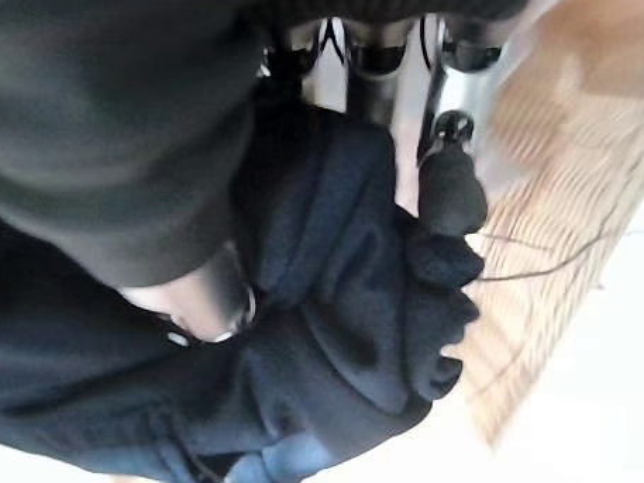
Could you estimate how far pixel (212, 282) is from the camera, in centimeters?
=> 8.2 centimeters.
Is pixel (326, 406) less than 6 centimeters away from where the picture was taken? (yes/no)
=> No.
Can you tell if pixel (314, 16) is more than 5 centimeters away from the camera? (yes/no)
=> Yes.
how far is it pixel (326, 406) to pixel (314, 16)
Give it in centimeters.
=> 7.7 centimeters.
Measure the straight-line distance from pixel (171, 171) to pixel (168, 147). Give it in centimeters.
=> 0.4 centimeters.
